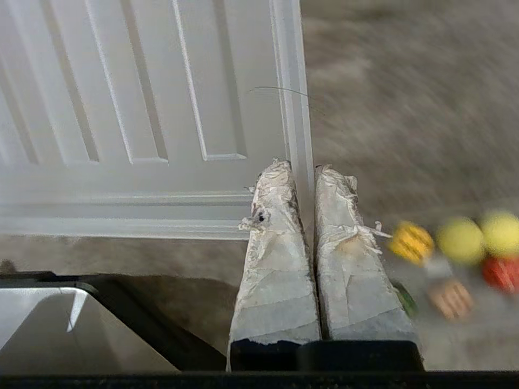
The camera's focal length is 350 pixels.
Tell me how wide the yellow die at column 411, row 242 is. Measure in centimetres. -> 6.7 centimetres.
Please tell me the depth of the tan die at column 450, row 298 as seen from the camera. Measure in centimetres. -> 54.3 centimetres.
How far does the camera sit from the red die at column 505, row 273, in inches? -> 21.2 inches.
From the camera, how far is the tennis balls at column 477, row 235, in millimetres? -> 541 millimetres.
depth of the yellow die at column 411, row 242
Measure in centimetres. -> 54.6 centimetres.
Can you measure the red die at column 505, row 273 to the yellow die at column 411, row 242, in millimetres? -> 155 millimetres.
